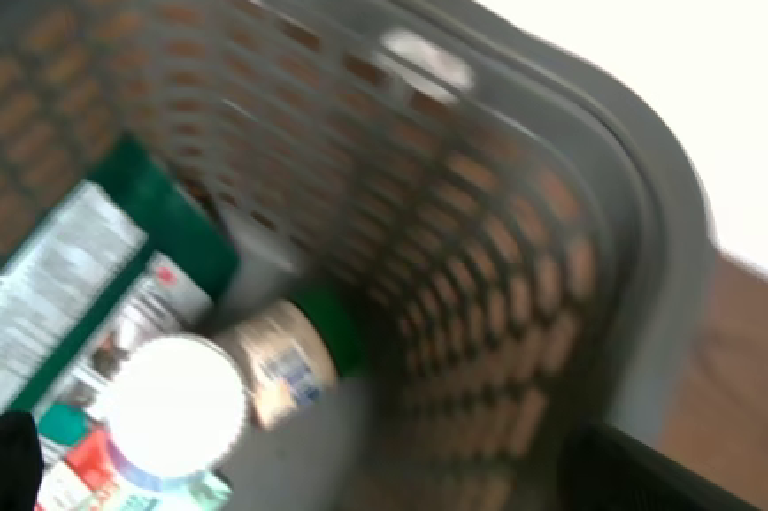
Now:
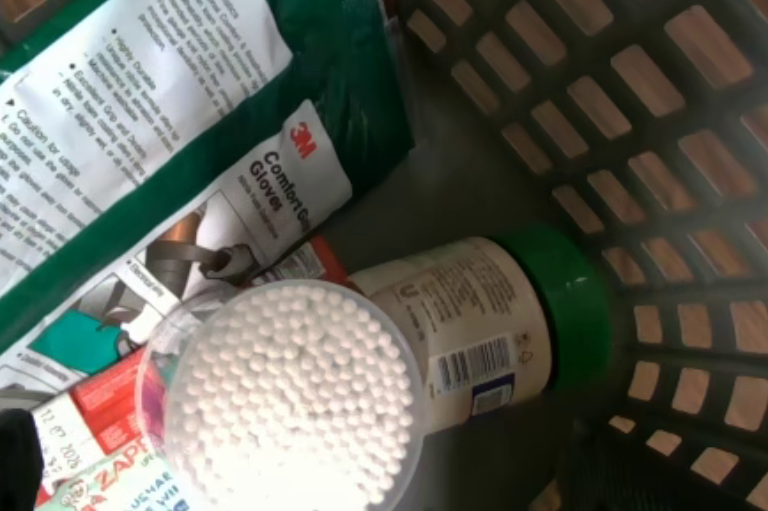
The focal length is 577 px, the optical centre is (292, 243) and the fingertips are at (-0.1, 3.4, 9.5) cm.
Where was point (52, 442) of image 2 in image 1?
[56, 489]
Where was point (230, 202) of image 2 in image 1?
[133, 320]
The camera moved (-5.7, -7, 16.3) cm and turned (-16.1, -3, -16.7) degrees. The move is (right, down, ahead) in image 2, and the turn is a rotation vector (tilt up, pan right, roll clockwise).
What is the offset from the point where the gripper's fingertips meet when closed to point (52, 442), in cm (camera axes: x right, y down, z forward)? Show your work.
In image 1: (56, 489)
Lens distortion: small
Without the rotation = (56, 489) rotated by (16.1, 3, 16.7) degrees = (70, 247)
Parallax in y = 247 − 442 = -195 px
Pixels from centre = 247 − 243 = 4 px
Depth = (focal length × move down − pixels from centre × move ahead) / parallax = (577 × (-7) − 4 × 16.3) / (-195) = (-4039 − 65.2) / (-195) = -4104.2 / (-195) = 21.0 cm
Right of the camera ≈ -8.9 cm
Down from the camera ≈ 7.4 cm
From the fingertips = (right, down, depth) − fingertips = (-8.9, 7.4, 21.0) − (-0.1, 3.4, 9.5) = (-8.8, 4.0, 11.5) cm
Between the fingers? no
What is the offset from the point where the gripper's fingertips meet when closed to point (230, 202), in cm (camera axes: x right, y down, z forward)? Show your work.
In image 1: (133, 320)
Lens distortion: small
Without the rotation = (133, 320) rotated by (16.1, 3, 16.7) degrees = (171, 114)
Parallax in y = 114 − 202 = -88 px
Pixels from centre = 114 − 243 = -129 px
Depth = (focal length × move down − pixels from centre × move ahead) / parallax = (577 × (-7) − (-129) × 16.3) / (-88) = (-4039 − (-2102.7)) / (-88) = -1936.3 / (-88) = 22.0 cm
Right of the camera = (x − centre x) × depth / focal length = (230 − 292) × 22.0 / 577 = -2.4 cm
Down from the camera = (y − centre y) × depth / focal length = (202 − 243) × 22.0 / 577 = -1.6 cm
From the fingertips = (right, down, depth) − fingertips = (-2.4, -1.6, 22.0) − (-0.1, 3.4, 9.5) = (-2.3, -5.0, 12.5) cm
Between the fingers? no
